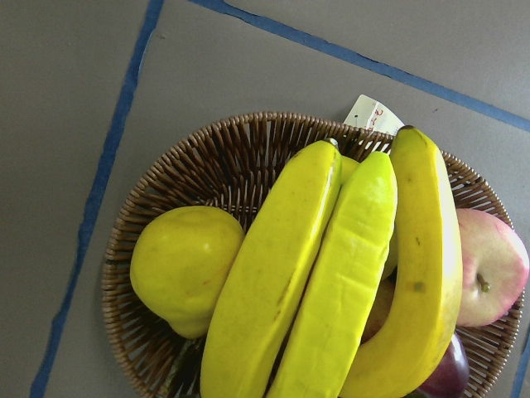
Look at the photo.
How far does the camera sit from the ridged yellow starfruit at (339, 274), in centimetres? About 19.7cm.
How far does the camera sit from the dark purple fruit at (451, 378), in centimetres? About 26.7cm.
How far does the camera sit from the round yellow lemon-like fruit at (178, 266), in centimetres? About 20.8cm.
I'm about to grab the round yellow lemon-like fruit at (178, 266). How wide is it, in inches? About 2.2in.
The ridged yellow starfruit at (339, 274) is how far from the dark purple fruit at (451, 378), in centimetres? About 14.4cm.
